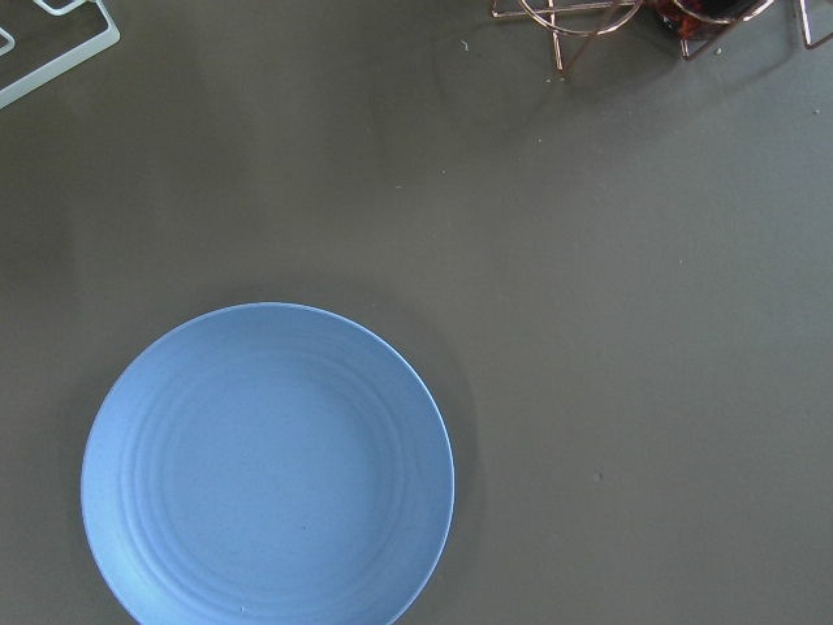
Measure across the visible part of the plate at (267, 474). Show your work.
Real span ≈ 22.3 cm
Edge pixels: (83, 463), (452, 463)
Span in pixels = 452 - 83 = 369 px
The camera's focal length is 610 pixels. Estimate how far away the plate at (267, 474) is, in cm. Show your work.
Distance = focal length × real span / span in pixels = 610 × 22.3 / 369 = 36.9 cm
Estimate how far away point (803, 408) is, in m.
0.417
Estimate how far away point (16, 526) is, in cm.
38.8
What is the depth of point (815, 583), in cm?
41.6
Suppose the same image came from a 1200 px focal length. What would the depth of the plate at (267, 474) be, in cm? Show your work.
Distance = focal length × real span / span in pixels = 1200 × 22.3 / 369 = 72.5 cm
